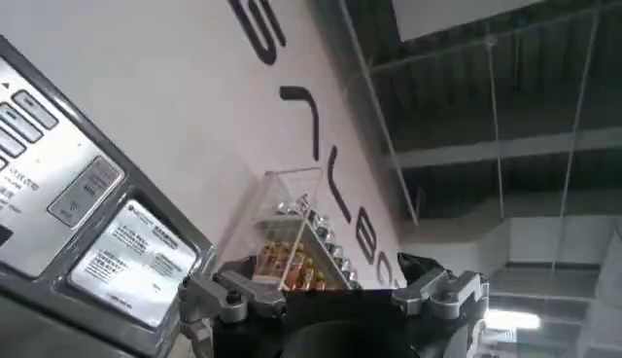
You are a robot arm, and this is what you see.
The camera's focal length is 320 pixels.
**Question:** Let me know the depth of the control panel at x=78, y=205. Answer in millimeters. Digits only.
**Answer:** 73

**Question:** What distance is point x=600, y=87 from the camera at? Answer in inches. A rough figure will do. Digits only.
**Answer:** 30

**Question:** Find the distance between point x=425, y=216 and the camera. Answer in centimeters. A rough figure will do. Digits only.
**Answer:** 106

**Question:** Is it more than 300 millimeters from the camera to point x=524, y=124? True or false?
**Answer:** True

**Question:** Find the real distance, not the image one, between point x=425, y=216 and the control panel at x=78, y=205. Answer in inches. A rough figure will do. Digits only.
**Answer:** 43

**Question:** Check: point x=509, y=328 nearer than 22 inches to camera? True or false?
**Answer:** False

